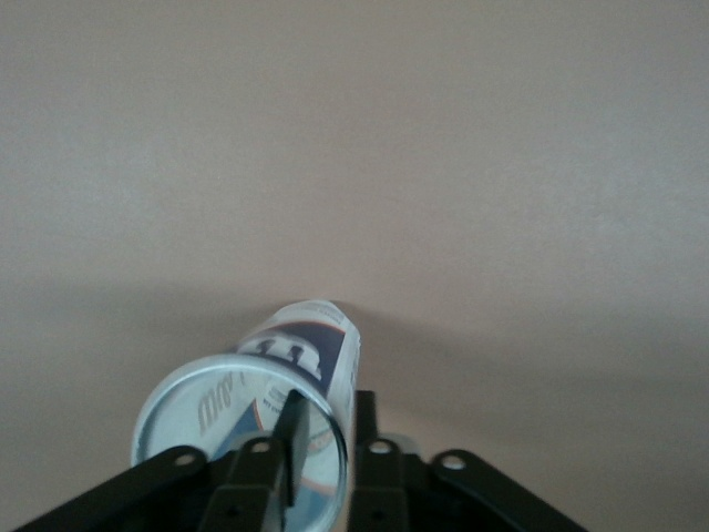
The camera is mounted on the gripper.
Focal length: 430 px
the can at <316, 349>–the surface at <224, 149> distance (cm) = 22
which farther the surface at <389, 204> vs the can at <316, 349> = surface at <389, 204>
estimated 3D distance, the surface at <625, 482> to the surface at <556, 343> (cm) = 13
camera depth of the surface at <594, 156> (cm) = 33
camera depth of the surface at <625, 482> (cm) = 35
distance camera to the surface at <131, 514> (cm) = 9
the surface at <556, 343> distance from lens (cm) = 34
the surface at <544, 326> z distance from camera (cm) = 34
